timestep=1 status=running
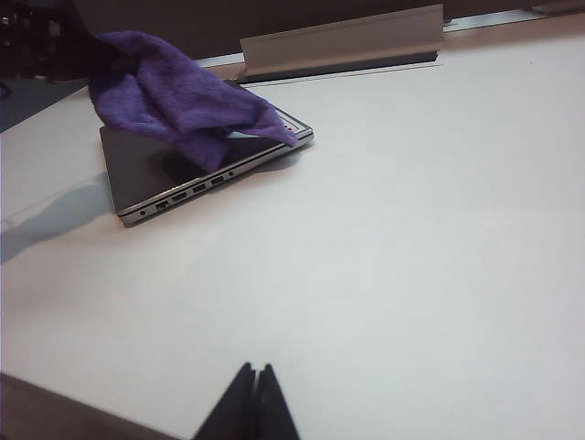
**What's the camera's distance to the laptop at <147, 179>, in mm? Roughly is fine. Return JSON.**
{"value_mm": 465}

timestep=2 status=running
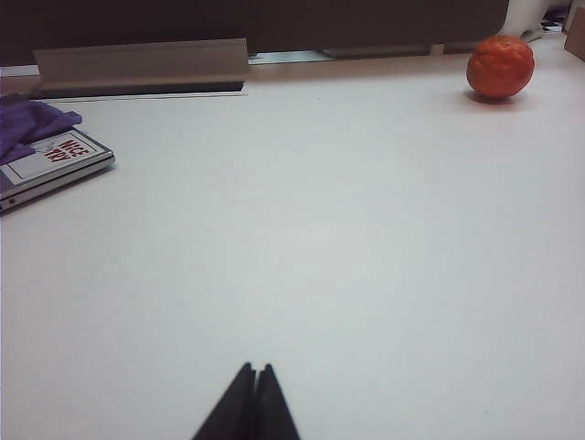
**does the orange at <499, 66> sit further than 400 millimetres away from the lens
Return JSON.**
{"value": true}

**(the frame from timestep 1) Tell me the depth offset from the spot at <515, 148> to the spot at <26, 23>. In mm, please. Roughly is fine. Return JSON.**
{"value_mm": -49}

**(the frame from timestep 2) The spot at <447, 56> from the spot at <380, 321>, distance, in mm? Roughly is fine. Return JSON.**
{"value_mm": 607}

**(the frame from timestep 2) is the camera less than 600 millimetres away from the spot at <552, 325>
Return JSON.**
{"value": true}

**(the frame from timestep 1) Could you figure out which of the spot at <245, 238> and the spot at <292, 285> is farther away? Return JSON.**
{"value": "spot at <245, 238>"}

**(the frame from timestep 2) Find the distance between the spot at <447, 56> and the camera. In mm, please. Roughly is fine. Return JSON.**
{"value_mm": 720}

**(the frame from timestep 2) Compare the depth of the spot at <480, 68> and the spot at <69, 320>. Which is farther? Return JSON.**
{"value": "spot at <480, 68>"}

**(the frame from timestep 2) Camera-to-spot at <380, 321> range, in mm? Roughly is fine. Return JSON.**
{"value_mm": 264}

